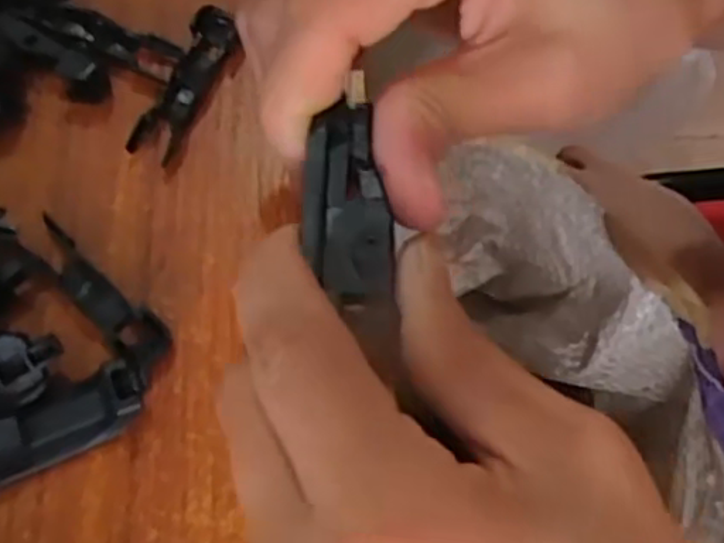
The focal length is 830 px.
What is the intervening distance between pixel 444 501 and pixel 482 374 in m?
0.040

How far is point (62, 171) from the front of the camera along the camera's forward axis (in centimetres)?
25.1

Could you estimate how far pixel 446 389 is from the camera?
15.1 centimetres

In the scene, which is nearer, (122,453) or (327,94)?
(327,94)

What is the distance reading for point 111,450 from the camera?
22.3 centimetres

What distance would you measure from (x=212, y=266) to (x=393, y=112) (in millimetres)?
98

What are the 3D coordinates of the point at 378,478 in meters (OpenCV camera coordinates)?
(0.002, 0.029, 0.117)

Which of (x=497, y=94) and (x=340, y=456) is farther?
(x=497, y=94)

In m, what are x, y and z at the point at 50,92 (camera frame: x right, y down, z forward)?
(-0.099, -0.057, 0.261)

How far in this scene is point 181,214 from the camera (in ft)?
0.820

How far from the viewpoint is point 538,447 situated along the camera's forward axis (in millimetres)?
138

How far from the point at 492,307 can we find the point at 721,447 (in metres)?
0.163

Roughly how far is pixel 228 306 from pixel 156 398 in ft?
0.106

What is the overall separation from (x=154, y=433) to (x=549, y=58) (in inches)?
5.52

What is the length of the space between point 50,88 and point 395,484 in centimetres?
19.9

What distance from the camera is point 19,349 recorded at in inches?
8.54

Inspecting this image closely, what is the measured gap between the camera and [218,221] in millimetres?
250

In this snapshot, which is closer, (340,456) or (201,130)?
(340,456)

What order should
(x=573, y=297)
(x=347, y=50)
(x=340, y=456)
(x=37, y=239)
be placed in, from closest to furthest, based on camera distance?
(x=340, y=456), (x=347, y=50), (x=37, y=239), (x=573, y=297)

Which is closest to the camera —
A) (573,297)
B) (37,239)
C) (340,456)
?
(340,456)

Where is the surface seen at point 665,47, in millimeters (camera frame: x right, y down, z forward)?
(68, -50, 187)

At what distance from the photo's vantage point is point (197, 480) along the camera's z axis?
0.222 metres

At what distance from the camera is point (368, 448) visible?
4.75 inches
